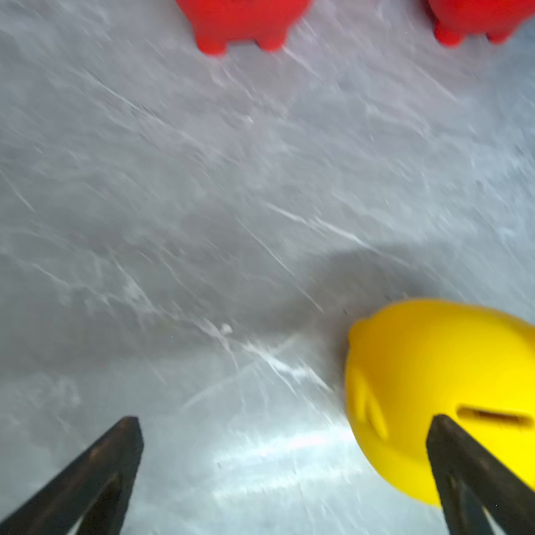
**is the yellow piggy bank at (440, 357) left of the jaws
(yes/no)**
no

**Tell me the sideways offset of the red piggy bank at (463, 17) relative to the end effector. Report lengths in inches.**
5.5 inches right

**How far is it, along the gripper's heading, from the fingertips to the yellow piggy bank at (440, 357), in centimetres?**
4.1 centimetres

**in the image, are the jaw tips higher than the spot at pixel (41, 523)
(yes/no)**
yes

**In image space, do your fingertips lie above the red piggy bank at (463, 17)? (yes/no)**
no

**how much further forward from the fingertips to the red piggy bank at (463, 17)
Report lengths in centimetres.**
22.6 centimetres

